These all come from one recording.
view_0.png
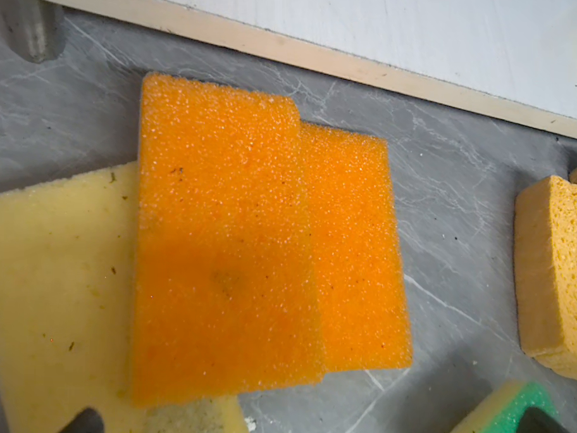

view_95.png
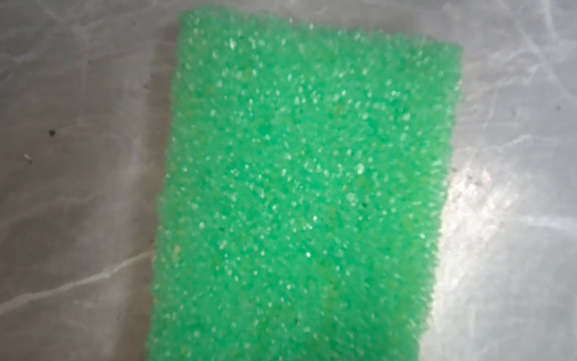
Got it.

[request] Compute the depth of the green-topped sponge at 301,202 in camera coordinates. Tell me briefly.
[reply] 3.3 inches.
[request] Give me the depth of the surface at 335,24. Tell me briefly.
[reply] 3.9 inches from the camera.
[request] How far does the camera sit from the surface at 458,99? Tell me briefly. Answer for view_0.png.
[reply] The surface at 458,99 sits about 8.7 inches away.
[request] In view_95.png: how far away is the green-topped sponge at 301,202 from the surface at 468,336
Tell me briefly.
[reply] About 2.7 inches.
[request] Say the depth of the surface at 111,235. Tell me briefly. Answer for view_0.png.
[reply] I'd say 6.6 inches.
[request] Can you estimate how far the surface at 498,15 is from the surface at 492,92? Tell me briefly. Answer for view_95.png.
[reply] Approximately 0.8 inches.
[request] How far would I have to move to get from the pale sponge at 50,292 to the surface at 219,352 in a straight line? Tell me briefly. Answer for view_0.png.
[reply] It comes to 2.5 inches.
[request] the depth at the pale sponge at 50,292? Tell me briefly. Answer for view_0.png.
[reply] Somewhere near 6.1 inches.
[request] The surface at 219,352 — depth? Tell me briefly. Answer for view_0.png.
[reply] I'd say 6.0 inches.
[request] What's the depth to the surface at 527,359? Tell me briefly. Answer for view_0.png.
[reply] Roughly 10.3 inches.
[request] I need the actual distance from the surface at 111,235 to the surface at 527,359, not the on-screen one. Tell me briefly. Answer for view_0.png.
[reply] roughly 9.7 inches
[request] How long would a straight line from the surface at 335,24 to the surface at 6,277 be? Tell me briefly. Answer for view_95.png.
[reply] Close to 4.8 inches.
